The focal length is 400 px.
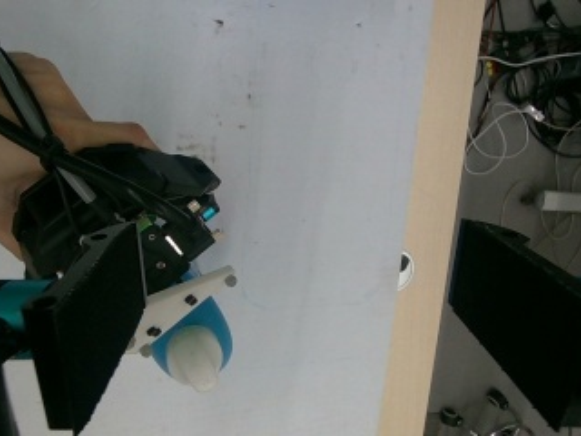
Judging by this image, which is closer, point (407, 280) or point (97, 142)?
point (97, 142)

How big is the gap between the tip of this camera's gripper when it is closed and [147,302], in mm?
82

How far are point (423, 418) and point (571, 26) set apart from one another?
1.462 m

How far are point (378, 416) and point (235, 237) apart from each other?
323 mm

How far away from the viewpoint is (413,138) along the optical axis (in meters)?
0.487

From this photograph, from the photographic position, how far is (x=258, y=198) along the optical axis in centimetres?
42.6

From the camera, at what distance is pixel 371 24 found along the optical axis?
444 millimetres

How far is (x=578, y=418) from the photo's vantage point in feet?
0.248

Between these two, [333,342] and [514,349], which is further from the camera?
[333,342]

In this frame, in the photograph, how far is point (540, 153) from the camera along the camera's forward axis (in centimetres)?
149.5

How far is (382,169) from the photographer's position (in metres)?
0.477

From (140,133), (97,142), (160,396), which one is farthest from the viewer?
(160,396)

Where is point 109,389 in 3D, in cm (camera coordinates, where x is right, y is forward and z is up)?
(-19.0, 39.9, -18.1)

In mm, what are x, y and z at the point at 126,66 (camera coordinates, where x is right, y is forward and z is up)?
(-155, 358, 143)

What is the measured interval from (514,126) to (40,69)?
155.4cm

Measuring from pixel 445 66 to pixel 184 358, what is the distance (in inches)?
18.53

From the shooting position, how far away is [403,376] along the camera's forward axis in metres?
0.568

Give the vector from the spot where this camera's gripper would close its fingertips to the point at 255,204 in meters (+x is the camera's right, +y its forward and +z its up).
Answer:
(-0.038, 0.313, 0.021)

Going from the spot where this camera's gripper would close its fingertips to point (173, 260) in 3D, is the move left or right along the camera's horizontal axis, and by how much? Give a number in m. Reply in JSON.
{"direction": "left", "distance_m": 0.051}

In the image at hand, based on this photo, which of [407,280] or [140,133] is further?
[407,280]

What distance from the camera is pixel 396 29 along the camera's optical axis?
1.499 ft

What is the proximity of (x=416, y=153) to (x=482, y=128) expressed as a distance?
1.013 meters

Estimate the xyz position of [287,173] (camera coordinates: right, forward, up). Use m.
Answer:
(-0.004, 0.434, 0.049)

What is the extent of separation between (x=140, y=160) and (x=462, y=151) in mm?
471

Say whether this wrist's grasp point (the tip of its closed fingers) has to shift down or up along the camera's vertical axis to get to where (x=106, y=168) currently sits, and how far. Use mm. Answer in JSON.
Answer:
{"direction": "up", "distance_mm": 29}

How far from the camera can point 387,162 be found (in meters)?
0.478

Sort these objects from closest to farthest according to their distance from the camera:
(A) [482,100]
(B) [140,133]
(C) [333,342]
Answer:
(B) [140,133], (C) [333,342], (A) [482,100]
